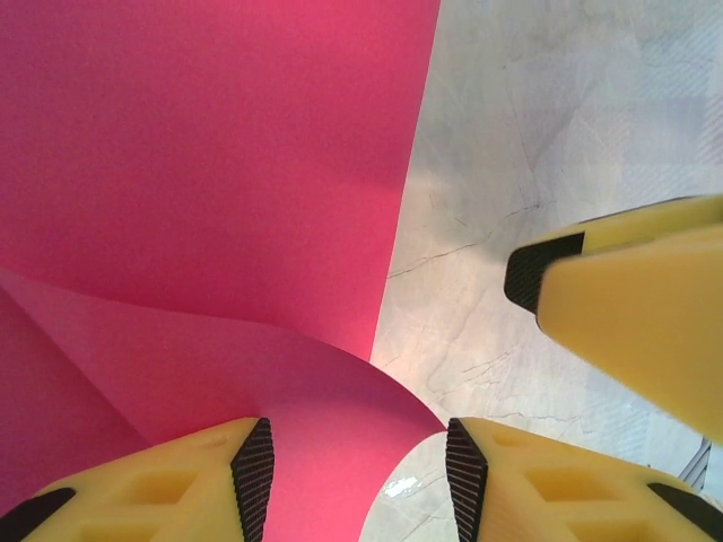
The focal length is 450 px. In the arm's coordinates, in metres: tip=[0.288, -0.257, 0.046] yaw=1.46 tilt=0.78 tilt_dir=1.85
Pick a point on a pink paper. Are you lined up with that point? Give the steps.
Pink paper: pixel (205, 153)
Where the gripper would land if it went straight down: (306, 409)
Offset right in the picture ≈ -0.019 m
Offset up in the picture ≈ 0.059 m
Picture right, in the arm's axes = (cos(yaw), sin(yaw)) = (cos(1.46), sin(1.46)) = (0.111, 0.994)
Picture up, in the arm's axes = (-sin(yaw), cos(yaw)) = (-0.994, 0.111)
Move = offset right × picture right + offset up × picture up = -0.019 × (0.111, 0.994) + 0.059 × (-0.994, 0.111) = (-0.061, -0.012) m
Goal = tip + move = (0.288, -0.257) + (-0.061, -0.012) = (0.227, -0.269) m
Distance to move = √((-0.061)² + (-0.012)²) = 0.062 m
Lined up (within 0.02 m)? 0.062 ≥ 0.02, so no
